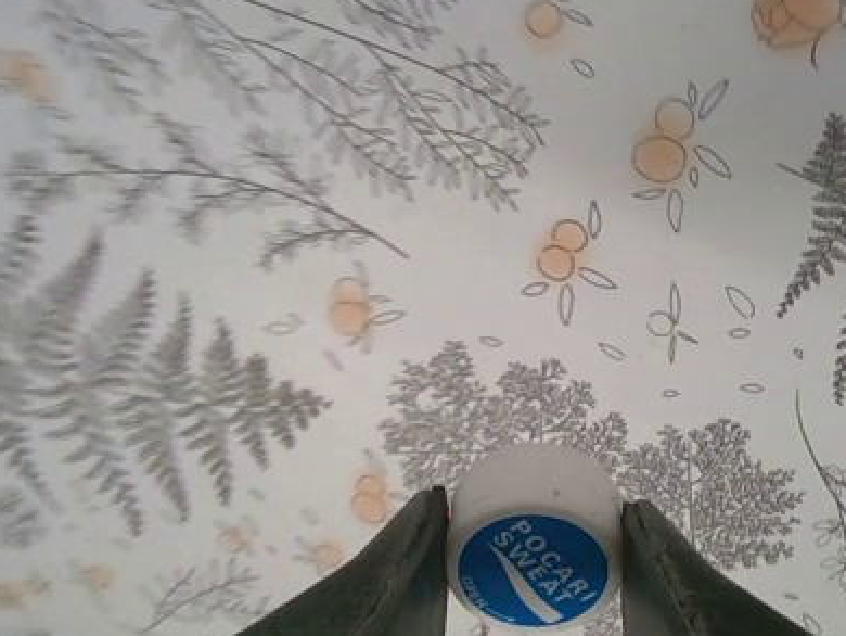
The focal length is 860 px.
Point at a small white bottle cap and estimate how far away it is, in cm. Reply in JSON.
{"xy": [534, 509], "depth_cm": 13.1}
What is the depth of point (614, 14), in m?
0.199
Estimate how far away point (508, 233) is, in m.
0.222
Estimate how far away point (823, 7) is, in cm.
19.0
